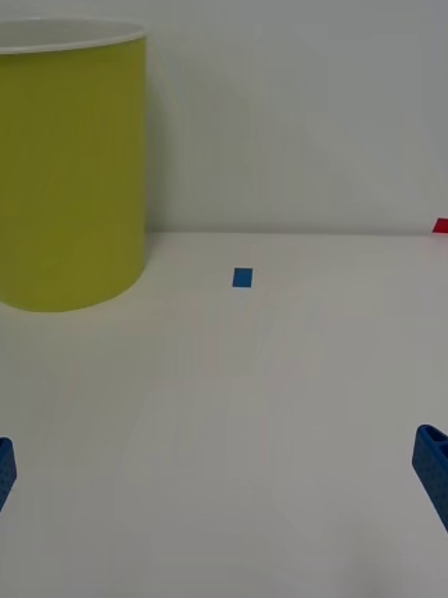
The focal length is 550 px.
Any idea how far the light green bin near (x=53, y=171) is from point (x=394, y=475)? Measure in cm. 32.6
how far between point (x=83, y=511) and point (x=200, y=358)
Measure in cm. 15.2
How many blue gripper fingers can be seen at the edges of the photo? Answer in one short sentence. There are two blue gripper fingers in view.
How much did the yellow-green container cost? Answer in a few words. Can't tell from the photo.
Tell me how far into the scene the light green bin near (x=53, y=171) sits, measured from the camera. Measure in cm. 42.1
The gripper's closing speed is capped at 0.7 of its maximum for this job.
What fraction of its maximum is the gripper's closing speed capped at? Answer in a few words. 0.7 of its maximum
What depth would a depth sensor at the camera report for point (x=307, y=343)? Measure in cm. 44.8
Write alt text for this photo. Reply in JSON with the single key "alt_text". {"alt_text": "A yellow-green container with a white rim on a white surface, with a small blue square and a bit of red nearby and blue gripper fingers at the edges."}
